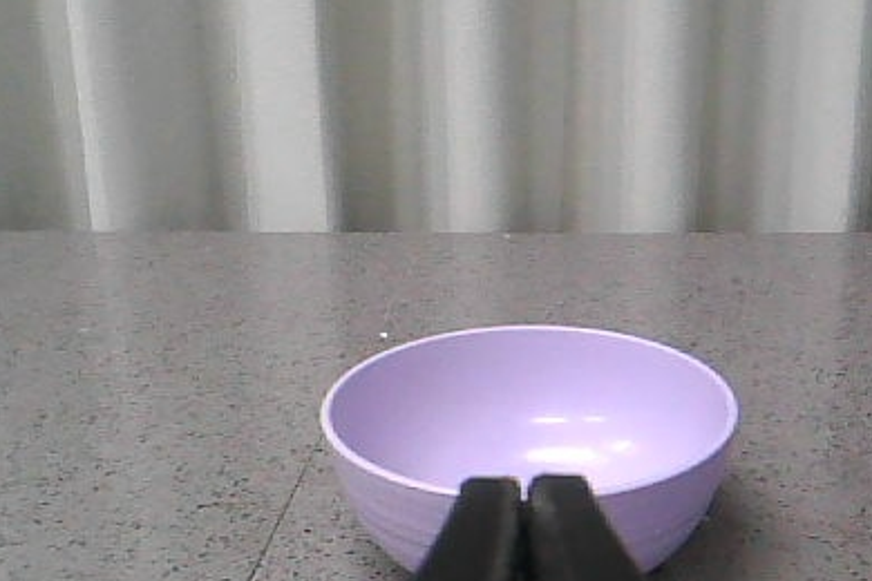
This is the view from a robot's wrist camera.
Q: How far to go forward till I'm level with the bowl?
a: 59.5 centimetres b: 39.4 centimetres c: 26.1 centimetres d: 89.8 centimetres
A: c: 26.1 centimetres
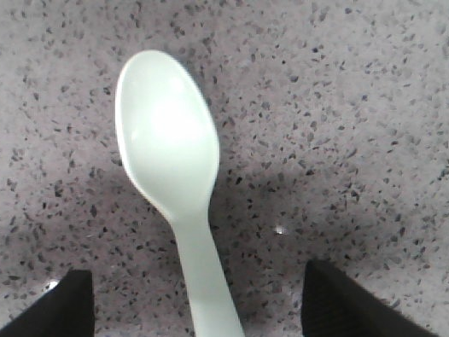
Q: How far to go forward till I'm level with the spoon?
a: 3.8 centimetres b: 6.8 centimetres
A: a: 3.8 centimetres
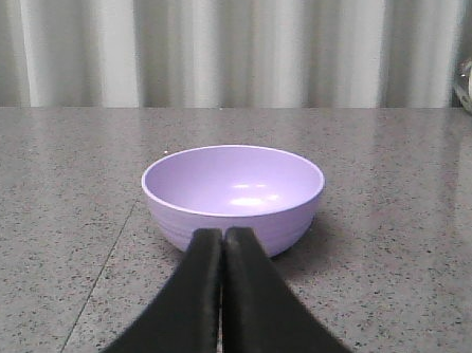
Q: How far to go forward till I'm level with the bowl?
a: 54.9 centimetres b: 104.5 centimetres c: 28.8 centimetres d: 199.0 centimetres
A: c: 28.8 centimetres
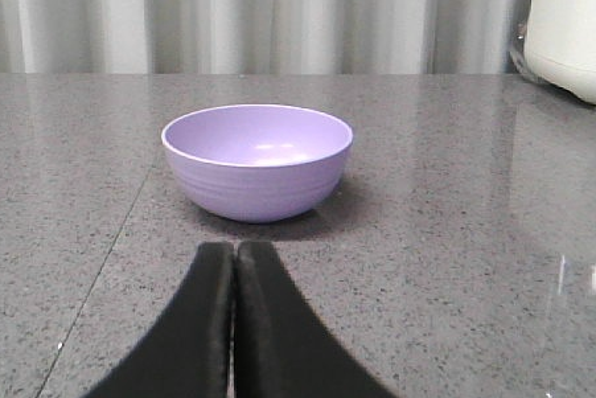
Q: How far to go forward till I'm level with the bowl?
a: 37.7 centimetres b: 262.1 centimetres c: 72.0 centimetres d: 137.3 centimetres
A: a: 37.7 centimetres
